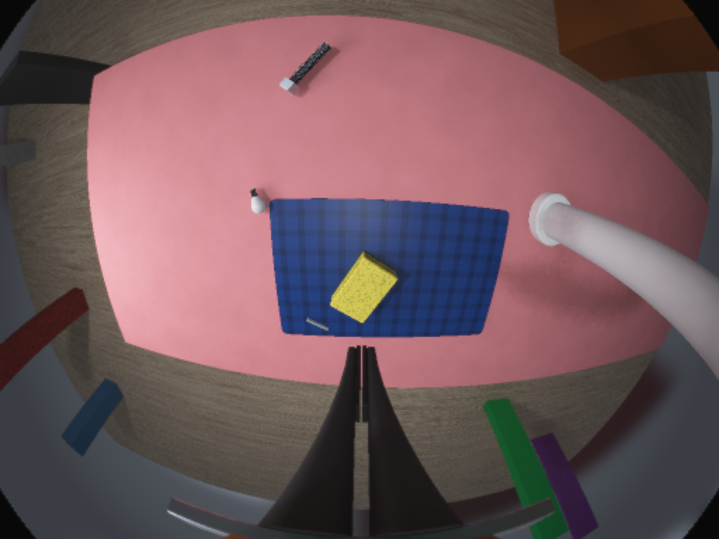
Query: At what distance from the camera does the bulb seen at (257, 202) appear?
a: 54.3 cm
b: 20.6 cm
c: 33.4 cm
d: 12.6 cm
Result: c: 33.4 cm
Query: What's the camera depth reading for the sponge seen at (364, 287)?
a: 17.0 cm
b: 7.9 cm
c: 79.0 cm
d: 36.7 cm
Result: d: 36.7 cm
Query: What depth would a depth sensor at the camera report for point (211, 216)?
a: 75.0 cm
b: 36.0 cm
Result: b: 36.0 cm
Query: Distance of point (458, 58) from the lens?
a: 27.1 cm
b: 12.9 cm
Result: a: 27.1 cm
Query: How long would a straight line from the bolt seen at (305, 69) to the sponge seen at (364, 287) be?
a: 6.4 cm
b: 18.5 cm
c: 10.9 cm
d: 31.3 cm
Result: d: 31.3 cm
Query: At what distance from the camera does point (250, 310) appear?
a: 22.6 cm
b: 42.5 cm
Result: b: 42.5 cm
